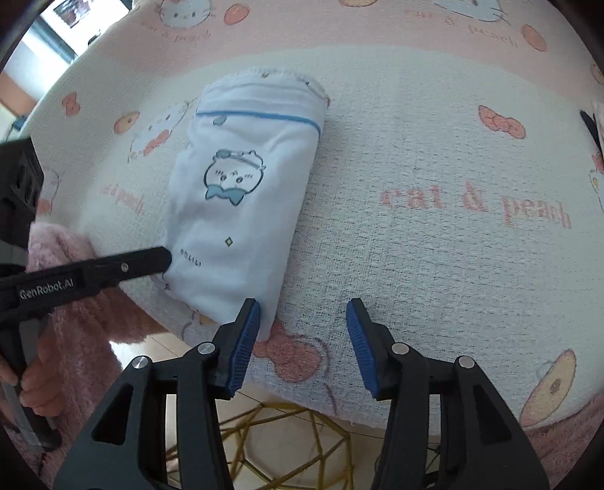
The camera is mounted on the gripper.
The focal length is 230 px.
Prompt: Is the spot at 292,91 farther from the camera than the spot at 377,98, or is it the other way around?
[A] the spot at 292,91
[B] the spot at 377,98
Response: [B]

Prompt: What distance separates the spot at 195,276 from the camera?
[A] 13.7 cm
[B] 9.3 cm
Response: [A]

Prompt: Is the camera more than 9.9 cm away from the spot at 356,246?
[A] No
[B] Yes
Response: [B]

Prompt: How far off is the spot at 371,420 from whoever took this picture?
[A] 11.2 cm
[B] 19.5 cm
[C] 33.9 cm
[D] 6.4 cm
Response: [A]

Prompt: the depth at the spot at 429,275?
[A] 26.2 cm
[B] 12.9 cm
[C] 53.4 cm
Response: [B]

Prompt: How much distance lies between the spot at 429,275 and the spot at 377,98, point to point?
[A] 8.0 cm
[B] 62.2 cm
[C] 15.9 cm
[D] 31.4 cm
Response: [C]

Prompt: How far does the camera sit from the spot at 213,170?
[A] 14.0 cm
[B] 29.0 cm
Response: [A]

